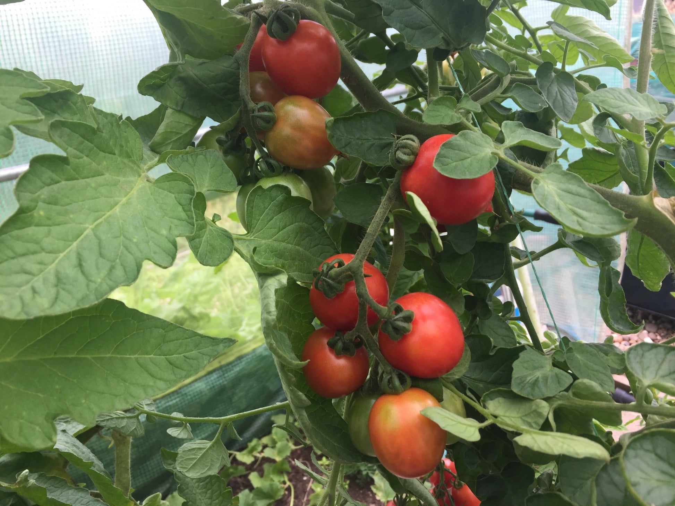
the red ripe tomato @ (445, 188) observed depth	27.4 centimetres
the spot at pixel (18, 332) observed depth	25.4 centimetres
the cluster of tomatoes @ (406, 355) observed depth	27.8 centimetres
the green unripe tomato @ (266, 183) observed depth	31.9 centimetres
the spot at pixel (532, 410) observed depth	26.8 centimetres
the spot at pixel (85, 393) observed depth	25.2 centimetres
